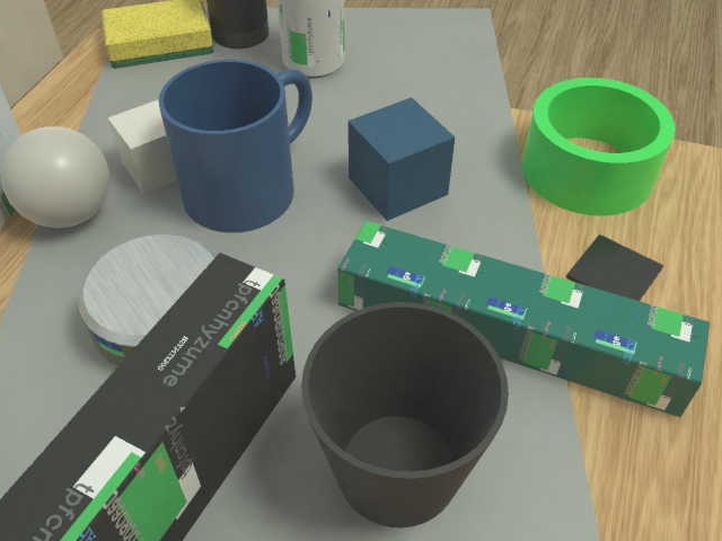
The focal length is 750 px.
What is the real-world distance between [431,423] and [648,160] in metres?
0.231

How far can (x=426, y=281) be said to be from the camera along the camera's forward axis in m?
0.433

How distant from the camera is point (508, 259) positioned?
1.616 feet

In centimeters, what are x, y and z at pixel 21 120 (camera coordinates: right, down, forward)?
(-26.9, -11.9, 59.3)

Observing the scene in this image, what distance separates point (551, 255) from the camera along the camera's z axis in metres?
0.497

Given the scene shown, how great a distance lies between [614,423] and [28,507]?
0.970ft

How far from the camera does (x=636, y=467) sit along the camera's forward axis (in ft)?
1.299

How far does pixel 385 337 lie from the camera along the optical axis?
37.2 centimetres

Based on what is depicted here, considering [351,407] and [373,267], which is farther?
[373,267]

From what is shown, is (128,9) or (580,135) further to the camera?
(128,9)

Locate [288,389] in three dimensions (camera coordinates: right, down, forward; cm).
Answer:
(-4.1, 6.8, 42.7)

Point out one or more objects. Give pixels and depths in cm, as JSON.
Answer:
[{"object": "sponge", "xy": [156, 32], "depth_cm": 62.9}, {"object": "cup", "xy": [403, 407], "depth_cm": 40.6}, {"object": "box", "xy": [535, 317], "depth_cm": 41.6}]

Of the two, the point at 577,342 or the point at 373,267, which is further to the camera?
the point at 373,267

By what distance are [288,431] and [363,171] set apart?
7.66 inches

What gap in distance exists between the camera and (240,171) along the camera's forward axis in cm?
47.0

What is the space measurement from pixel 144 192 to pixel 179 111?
0.228ft

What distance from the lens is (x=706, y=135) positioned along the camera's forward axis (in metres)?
1.724

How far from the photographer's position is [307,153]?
0.564 m
